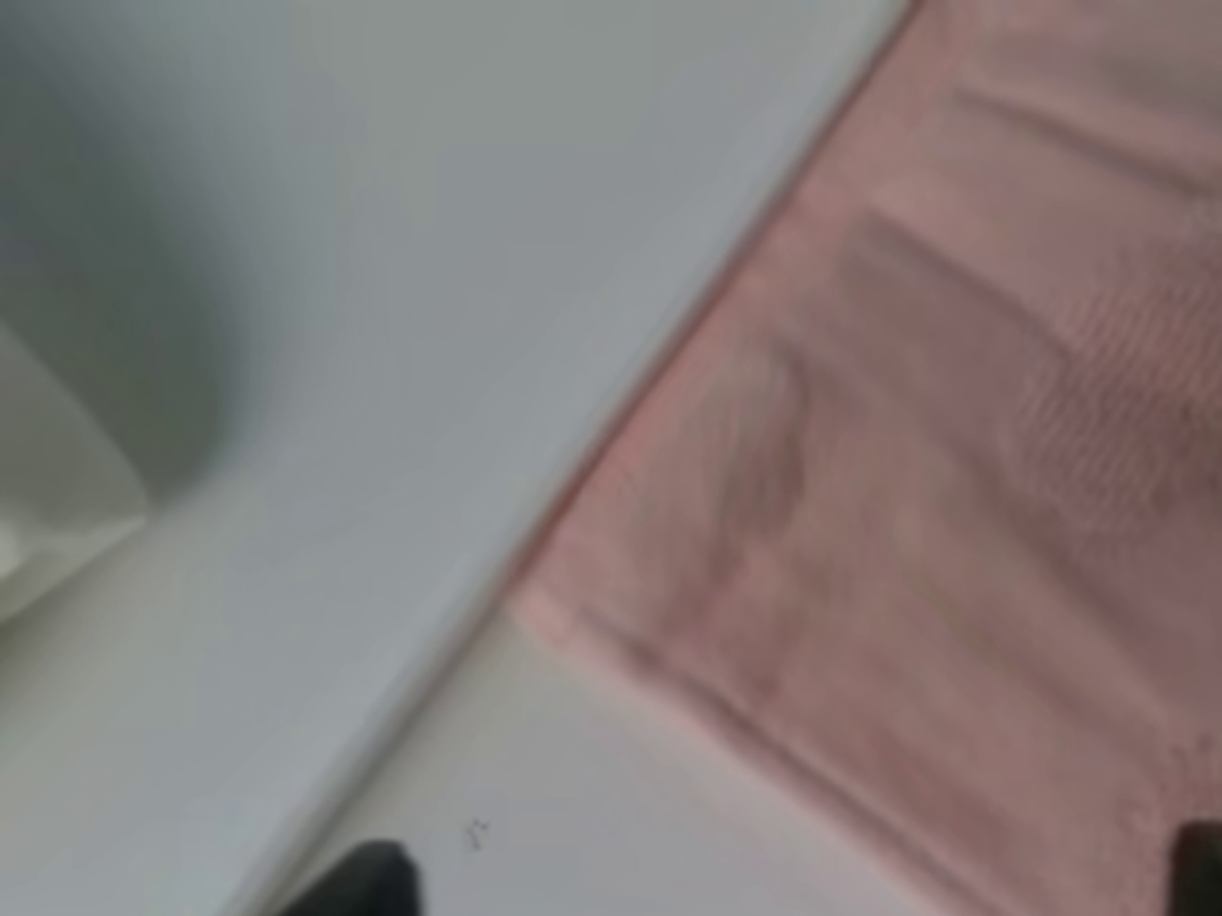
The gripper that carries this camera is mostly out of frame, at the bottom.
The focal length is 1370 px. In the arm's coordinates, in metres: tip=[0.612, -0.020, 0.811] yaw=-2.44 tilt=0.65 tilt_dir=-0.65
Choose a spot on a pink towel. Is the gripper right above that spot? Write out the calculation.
Pink towel: pixel (1025, 511)
Going straight down, the gripper lands at: (850, 882)
Error right in the picture ≈ 0.028 m
Error up in the picture ≈ 0.053 m
Picture right, in the arm's axes = (cos(yaw), sin(yaw)) = (cos(-2.44), sin(-2.44)) = (-0.764, -0.645)
Picture up, in the arm's axes = (-sin(yaw), cos(yaw)) = (0.645, -0.764)
Move = error right × picture right + error up × picture up = 0.028 × (-0.764, -0.645) + 0.053 × (0.645, -0.764) = (0.013, -0.059) m
Target = tip + move = (0.612, -0.020) + (0.013, -0.059) = (0.625, -0.079) m
Distance to move = √(0.013² + (-0.059)²) = 0.060 m
Lined up (within 0.02 m)? 0.060 ≥ 0.02, so no
